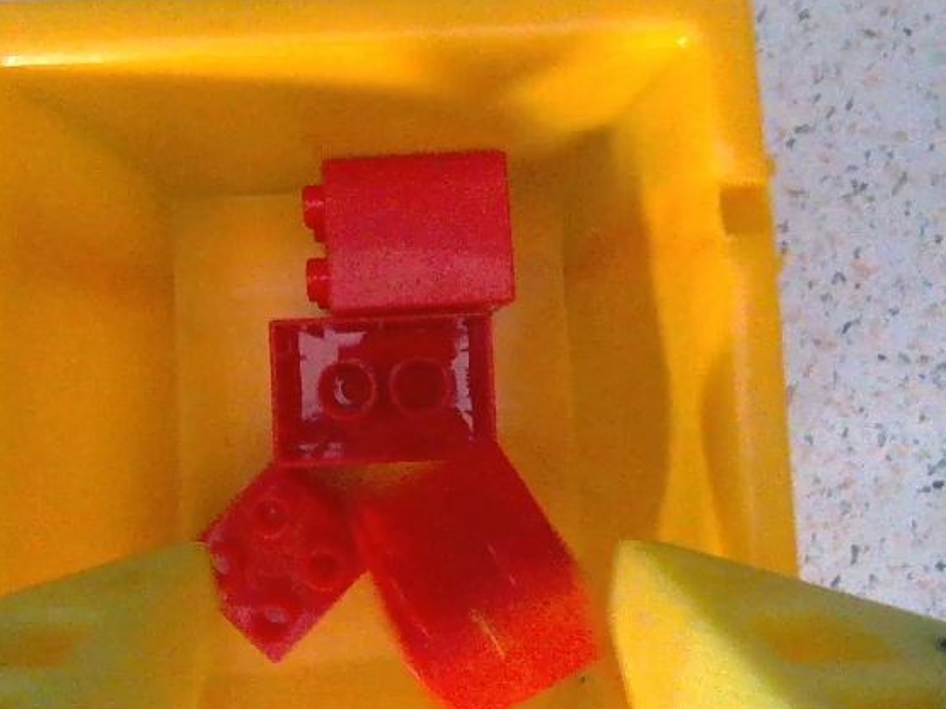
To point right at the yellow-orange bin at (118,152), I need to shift 6 cm left and 5 cm up.
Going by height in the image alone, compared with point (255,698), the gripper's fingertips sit higher.
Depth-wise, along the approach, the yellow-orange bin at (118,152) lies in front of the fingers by 6 cm.
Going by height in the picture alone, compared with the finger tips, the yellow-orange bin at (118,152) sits higher.
